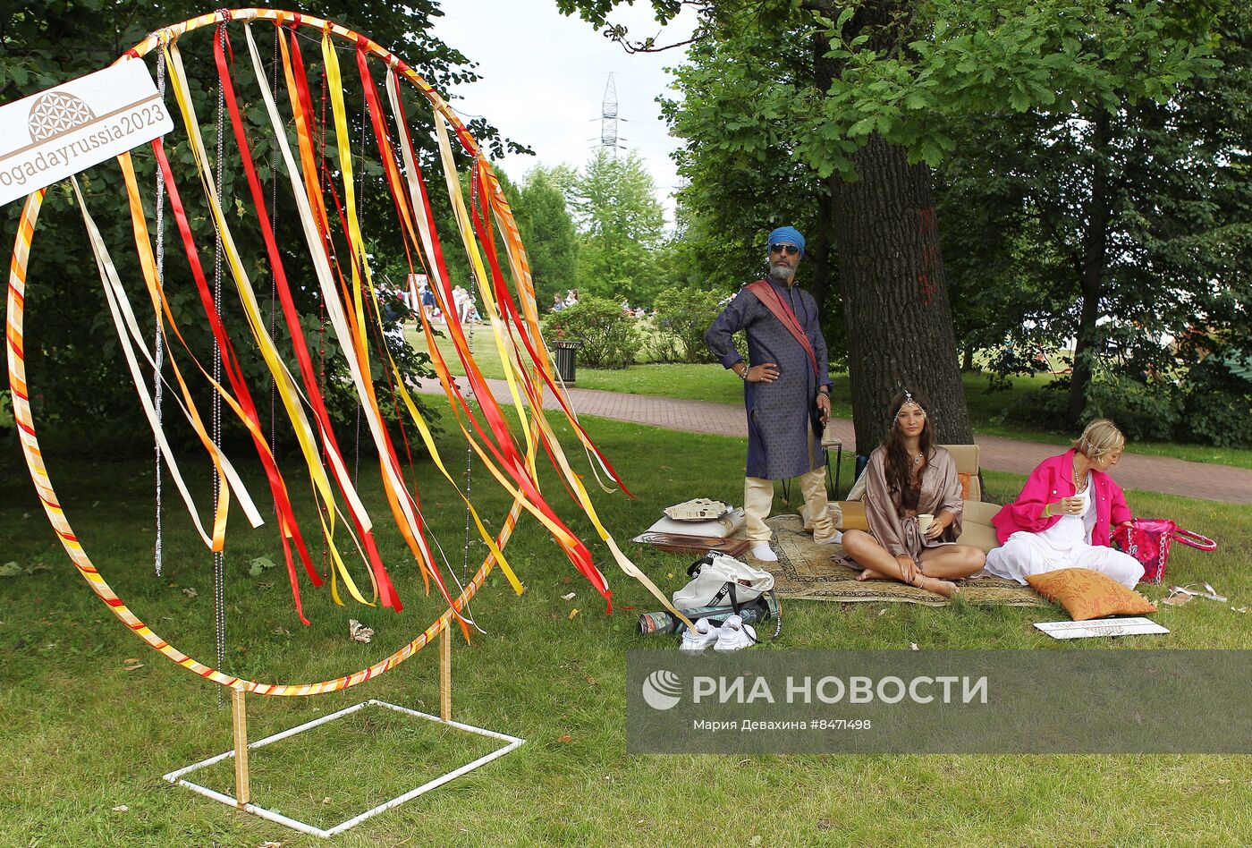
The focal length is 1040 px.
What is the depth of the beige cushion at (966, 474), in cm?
686.7
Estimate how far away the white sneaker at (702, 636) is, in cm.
477.3
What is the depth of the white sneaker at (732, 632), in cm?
479.3
